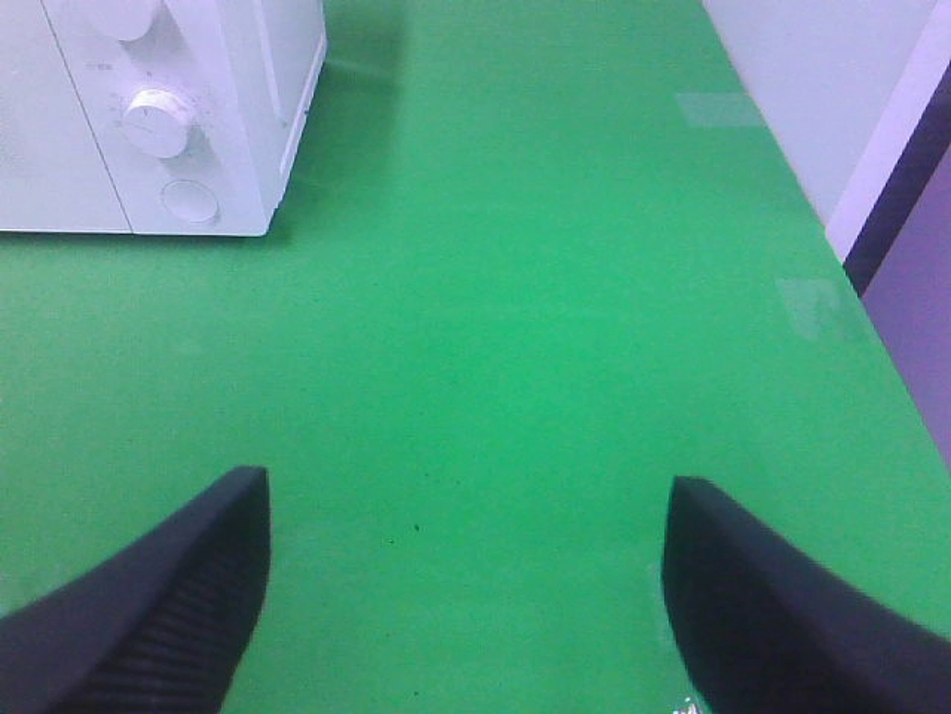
In the wrist-mounted camera's picture, how far above or below the tool's aim does the microwave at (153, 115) appear? Roughly is fine. Answer: You need 3 centimetres up.
Check: the microwave lies to the left of the end effector? Answer: Yes
How far apart sideways are the gripper tips and the small round button at (127, 21), and in what direction? Roughly is fine. Answer: Looks like 17 centimetres left.
